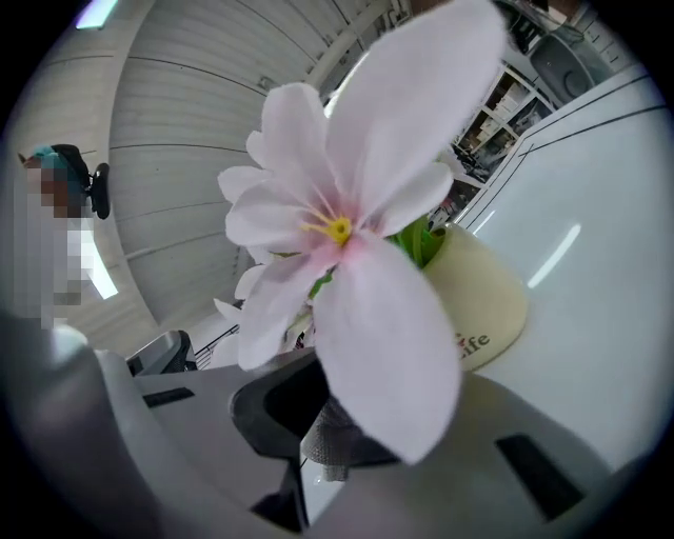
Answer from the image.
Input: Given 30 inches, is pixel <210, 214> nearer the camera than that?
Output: No.
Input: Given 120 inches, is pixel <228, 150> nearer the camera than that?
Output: Yes.
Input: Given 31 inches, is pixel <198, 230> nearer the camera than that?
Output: No.
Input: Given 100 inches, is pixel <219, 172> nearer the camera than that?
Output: Yes.
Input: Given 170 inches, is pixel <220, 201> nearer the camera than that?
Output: Yes.
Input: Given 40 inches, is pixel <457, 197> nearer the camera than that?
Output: No.
